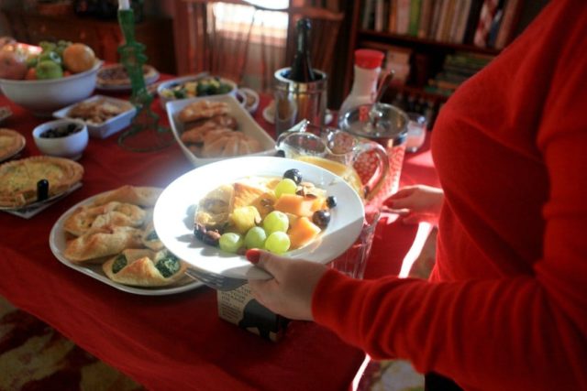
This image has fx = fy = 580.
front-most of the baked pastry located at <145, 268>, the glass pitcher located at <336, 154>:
The baked pastry.
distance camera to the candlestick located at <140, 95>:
50.1 inches.
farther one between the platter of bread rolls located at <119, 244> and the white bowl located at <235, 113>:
The white bowl.
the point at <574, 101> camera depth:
20.6 inches.
